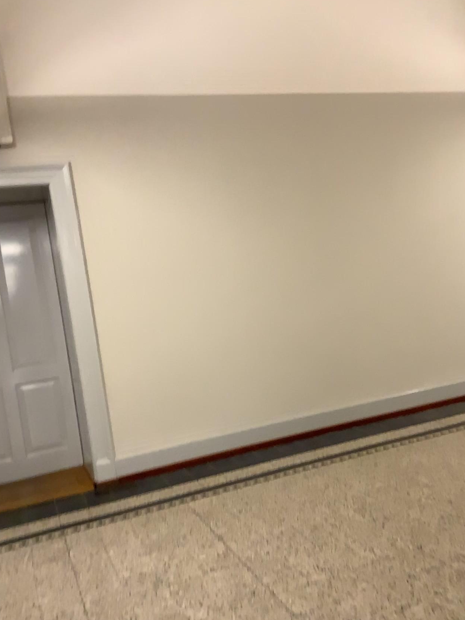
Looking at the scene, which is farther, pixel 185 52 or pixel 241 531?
pixel 185 52

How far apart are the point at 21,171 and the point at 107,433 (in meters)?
2.06

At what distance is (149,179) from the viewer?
4791 mm

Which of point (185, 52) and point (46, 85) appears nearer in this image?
point (46, 85)

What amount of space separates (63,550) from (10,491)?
1.28 meters

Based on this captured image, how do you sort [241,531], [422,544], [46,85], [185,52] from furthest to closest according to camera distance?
[185,52], [46,85], [241,531], [422,544]

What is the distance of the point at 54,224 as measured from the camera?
14.9ft

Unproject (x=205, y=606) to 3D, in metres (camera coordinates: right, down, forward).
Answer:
(-0.12, 1.34, 2.67)

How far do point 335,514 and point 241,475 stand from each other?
3.72 feet

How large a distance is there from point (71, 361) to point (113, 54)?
2398 millimetres

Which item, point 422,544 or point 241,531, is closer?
point 422,544

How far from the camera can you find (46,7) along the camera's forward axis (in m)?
4.52

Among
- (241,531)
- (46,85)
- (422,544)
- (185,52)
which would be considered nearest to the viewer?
(422,544)

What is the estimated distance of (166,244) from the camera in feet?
15.9

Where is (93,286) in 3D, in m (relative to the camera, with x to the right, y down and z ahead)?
(-1.07, -0.19, 4.63)

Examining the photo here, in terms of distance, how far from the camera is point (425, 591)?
2.56 metres

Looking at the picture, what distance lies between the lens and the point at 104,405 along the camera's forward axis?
4.62m

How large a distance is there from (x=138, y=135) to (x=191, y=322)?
5.05 ft

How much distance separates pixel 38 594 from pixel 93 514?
41.6 inches

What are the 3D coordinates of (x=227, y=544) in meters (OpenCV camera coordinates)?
(-0.03, 1.31, 3.30)

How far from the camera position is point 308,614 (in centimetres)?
250

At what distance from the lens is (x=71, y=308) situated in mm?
4537

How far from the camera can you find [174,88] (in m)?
4.85
